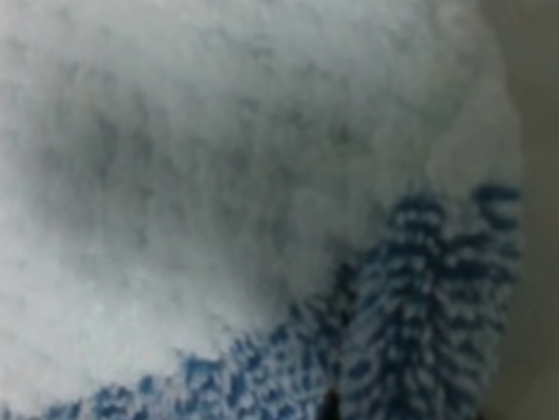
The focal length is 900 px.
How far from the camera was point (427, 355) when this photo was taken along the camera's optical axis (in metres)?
0.099

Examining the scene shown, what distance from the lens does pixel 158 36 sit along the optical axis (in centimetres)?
11.9

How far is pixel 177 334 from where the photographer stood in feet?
0.422

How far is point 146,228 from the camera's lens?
12.6 cm

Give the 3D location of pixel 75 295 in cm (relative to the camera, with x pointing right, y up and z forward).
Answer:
(-2.9, -1.2, 13.3)

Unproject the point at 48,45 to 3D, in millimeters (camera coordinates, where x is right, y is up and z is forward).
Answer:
(-31, 22, 125)

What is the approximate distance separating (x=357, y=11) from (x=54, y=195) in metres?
0.052

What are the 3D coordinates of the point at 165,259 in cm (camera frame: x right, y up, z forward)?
(-1.6, -0.7, 12.6)

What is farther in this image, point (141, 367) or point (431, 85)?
point (141, 367)

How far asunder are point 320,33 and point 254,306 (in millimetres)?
38

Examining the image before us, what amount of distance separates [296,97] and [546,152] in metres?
0.032

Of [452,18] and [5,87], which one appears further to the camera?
[5,87]

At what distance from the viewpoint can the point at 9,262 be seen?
0.447ft

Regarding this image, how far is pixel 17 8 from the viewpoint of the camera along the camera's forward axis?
12.6 centimetres

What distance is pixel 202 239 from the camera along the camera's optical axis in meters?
0.124

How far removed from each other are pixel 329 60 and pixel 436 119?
0.015 m

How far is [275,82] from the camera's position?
0.115 metres

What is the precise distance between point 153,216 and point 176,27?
26mm

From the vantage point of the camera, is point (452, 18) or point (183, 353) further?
point (183, 353)

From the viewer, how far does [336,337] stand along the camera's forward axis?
0.119 m

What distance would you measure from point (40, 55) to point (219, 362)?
0.158ft
